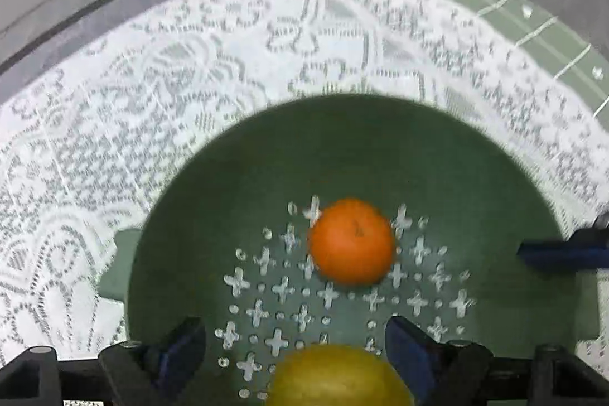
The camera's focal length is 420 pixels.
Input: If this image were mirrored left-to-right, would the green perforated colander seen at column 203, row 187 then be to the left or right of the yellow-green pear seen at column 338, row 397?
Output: right
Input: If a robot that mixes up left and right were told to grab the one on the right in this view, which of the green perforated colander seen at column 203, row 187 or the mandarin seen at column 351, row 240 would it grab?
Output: the green perforated colander
